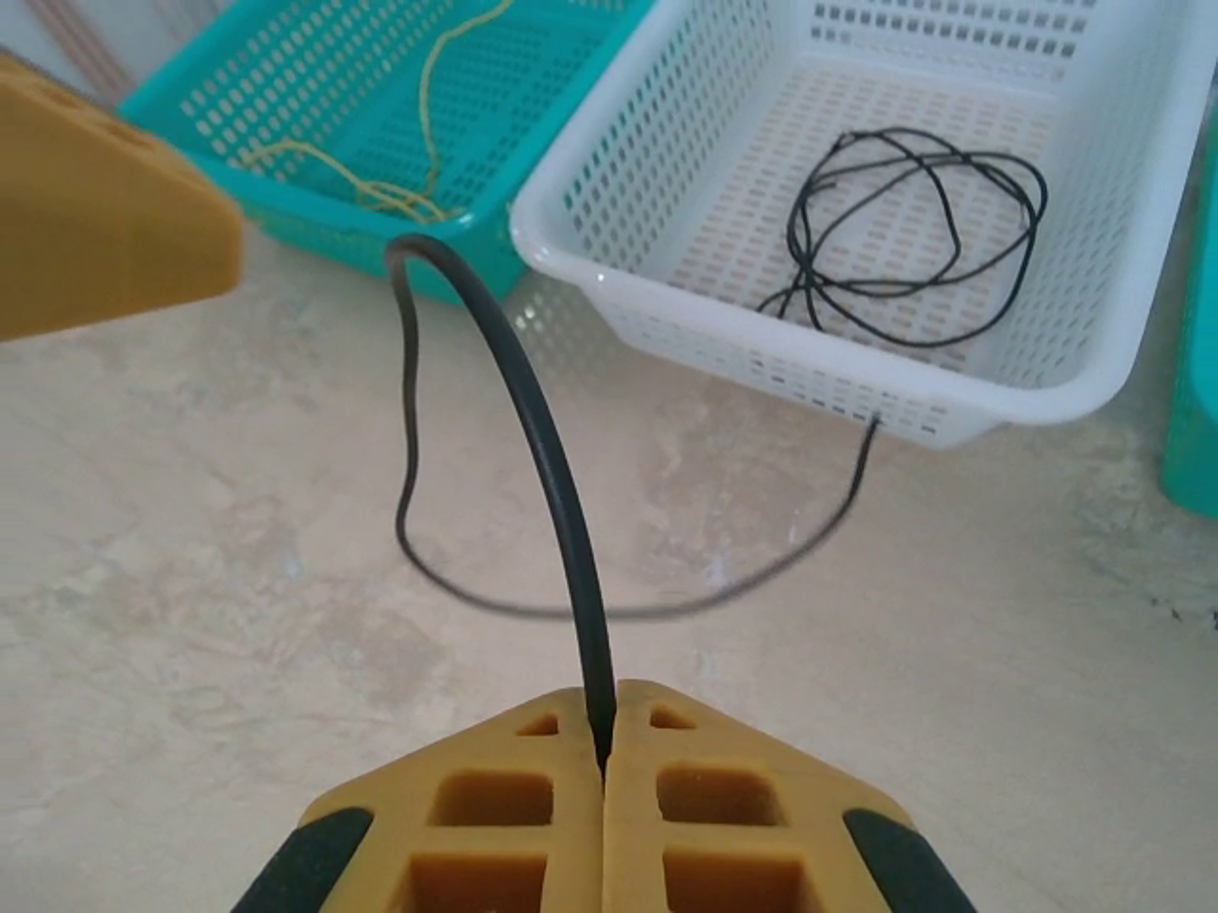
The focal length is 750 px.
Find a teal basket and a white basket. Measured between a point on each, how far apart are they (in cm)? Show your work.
Teal basket: at (324, 75), depth ≈ 53.2 cm
White basket: at (657, 200), depth ≈ 44.1 cm
Difference across the image ≈ 26.1 cm
Depth difference = 53.2 − 44.1 = 9.1 cm
Total distance = √(difference across the image² + depth difference²) = √(26.1² + 9.1²) = 27.6 cm
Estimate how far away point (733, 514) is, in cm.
37.7
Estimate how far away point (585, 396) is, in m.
0.423
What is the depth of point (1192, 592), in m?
0.329
